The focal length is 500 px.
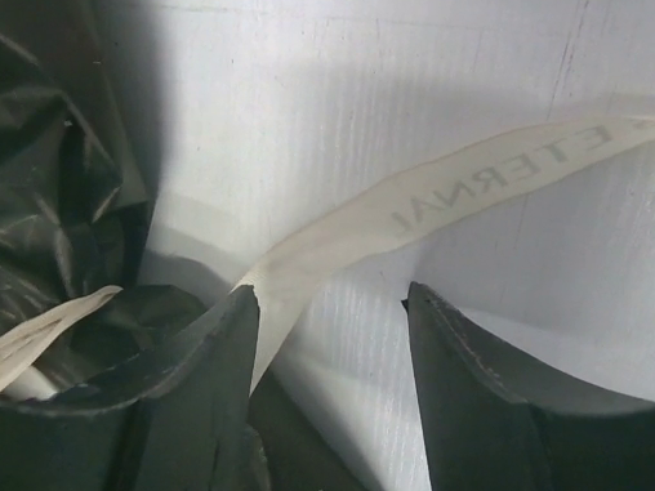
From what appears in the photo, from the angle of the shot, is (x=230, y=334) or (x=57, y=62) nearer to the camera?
(x=230, y=334)

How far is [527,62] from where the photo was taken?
0.12 metres

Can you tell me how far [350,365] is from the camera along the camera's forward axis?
17.3 centimetres

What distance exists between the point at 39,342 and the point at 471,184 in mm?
149

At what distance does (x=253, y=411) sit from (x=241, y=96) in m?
0.11

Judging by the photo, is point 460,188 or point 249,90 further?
point 249,90

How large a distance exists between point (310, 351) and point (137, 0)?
0.462 ft

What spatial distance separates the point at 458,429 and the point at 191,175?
136mm

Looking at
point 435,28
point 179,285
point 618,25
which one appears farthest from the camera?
point 179,285

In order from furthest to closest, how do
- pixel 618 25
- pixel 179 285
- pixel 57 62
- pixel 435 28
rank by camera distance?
pixel 179 285 → pixel 57 62 → pixel 435 28 → pixel 618 25

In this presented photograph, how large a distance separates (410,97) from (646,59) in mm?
56

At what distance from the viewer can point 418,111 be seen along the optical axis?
137mm

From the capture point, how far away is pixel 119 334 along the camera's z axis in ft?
0.59

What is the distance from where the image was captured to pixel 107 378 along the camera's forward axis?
8.2 centimetres

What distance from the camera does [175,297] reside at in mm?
192

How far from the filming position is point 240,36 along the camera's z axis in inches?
6.35

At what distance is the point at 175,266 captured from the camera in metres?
0.20

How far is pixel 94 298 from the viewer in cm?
18.0

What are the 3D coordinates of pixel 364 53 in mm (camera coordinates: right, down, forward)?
(10, -54, 141)

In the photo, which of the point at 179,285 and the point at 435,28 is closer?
the point at 435,28

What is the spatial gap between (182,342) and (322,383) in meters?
0.09

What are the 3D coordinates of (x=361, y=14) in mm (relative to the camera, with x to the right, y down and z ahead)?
(10, -65, 139)

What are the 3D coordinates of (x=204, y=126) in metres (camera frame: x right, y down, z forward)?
(-0.044, -0.042, 0.178)
